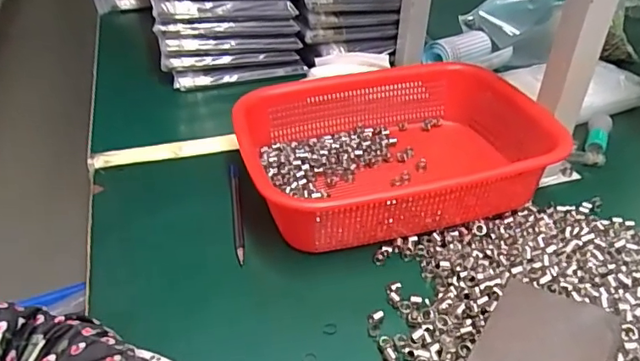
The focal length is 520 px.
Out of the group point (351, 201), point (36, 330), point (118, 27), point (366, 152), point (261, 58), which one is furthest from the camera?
point (118, 27)

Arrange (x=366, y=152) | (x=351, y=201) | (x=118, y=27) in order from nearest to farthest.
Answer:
(x=351, y=201), (x=366, y=152), (x=118, y=27)

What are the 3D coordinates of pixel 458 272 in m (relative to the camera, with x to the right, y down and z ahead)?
(0.111, 0.074, 0.416)

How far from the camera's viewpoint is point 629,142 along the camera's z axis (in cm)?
62.4

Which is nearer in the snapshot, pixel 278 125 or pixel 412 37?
pixel 278 125

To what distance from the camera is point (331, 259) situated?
1.459 ft

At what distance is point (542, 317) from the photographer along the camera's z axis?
0.320 meters

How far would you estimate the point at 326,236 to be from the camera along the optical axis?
44.1cm

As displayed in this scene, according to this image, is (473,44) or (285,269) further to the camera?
(473,44)

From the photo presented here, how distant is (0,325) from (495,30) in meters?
0.847

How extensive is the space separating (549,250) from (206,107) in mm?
507

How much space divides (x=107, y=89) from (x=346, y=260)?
0.737 meters

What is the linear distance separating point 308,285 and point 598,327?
209 millimetres

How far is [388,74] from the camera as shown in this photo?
0.580 meters

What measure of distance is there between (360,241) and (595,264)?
7.23 inches

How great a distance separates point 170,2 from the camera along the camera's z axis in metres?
0.671

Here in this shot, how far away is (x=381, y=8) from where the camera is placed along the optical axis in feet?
2.451

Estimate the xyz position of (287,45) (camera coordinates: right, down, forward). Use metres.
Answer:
(-0.047, -0.193, 0.740)

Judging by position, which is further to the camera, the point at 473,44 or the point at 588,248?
the point at 473,44

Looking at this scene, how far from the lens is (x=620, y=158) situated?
1.956 ft

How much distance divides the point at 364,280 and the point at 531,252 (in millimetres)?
135

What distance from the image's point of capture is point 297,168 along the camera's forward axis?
52.8 cm

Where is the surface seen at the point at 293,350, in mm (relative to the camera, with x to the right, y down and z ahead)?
(-19, 121, 369)
